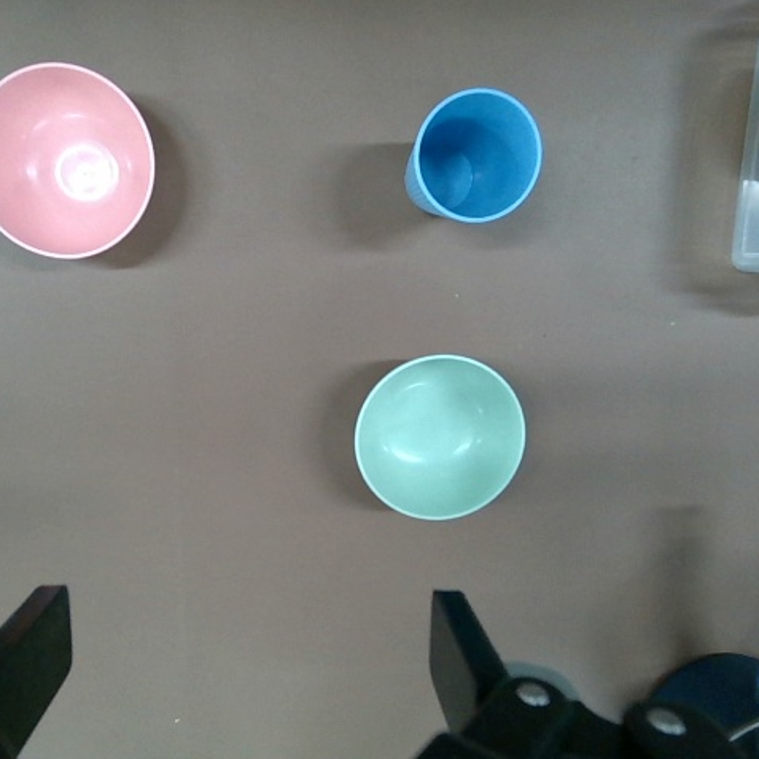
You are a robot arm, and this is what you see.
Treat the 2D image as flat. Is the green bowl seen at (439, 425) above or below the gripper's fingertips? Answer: above
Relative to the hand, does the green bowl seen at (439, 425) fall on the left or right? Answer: right
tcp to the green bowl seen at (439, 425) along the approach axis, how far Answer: around 37.2 cm
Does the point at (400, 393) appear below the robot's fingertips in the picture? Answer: no
